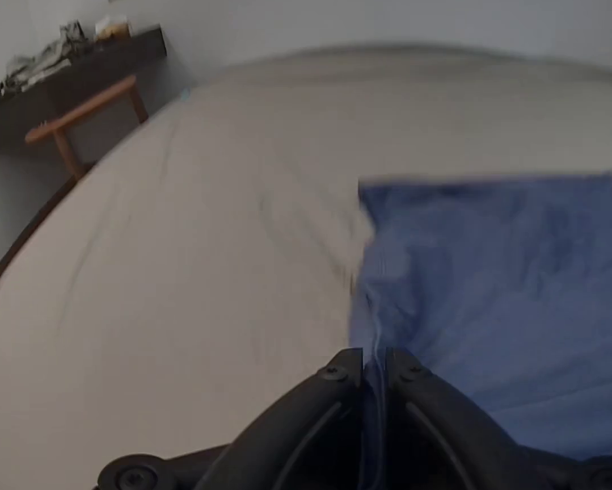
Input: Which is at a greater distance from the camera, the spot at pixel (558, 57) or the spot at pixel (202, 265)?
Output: spot at pixel (558, 57)
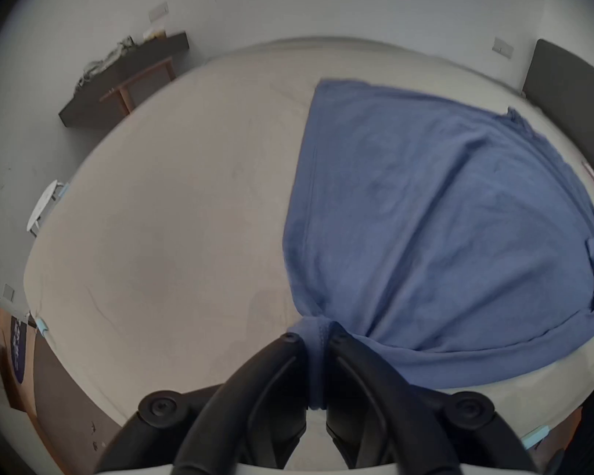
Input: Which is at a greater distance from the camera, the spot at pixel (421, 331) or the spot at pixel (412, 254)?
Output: spot at pixel (412, 254)
